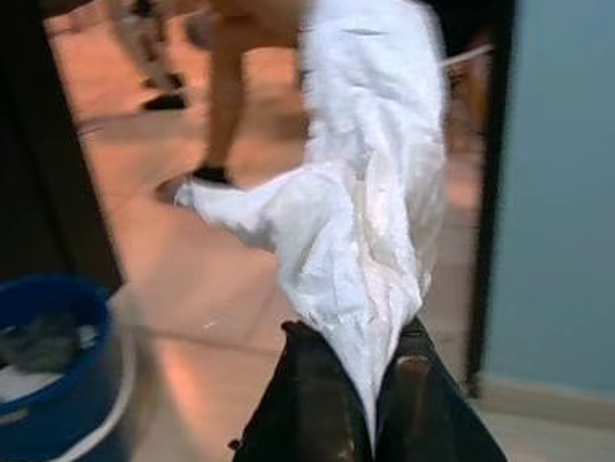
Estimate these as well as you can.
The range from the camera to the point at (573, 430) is 102.8 cm.
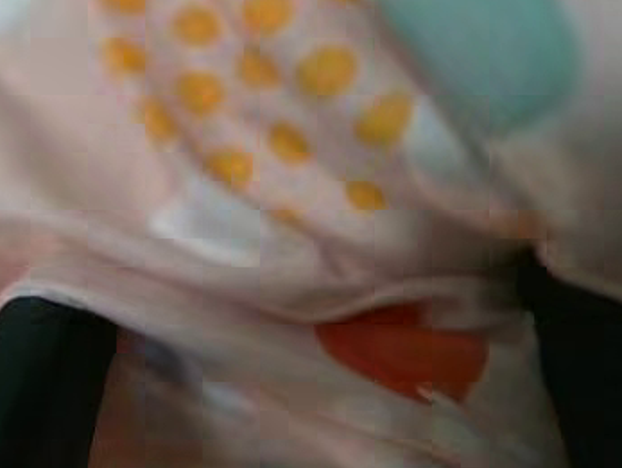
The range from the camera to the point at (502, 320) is 9.4 cm.
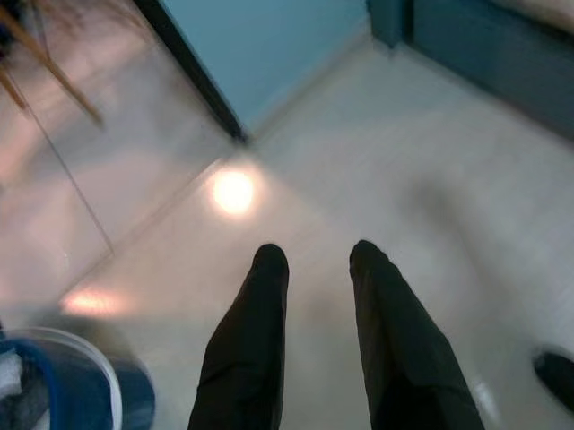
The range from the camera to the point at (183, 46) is 65.0 cm.
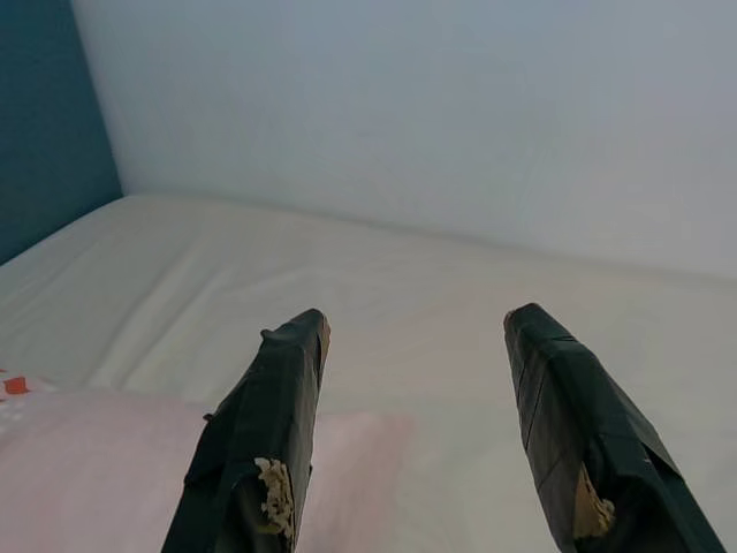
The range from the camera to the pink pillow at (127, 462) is 34.8 cm.
